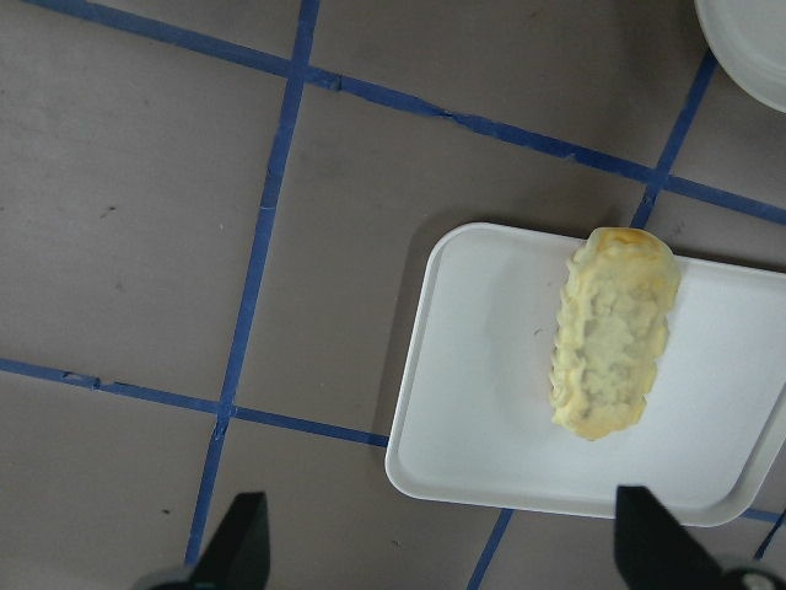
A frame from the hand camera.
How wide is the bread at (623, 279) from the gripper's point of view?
6.7 cm.
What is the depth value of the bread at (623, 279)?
33.7 cm.
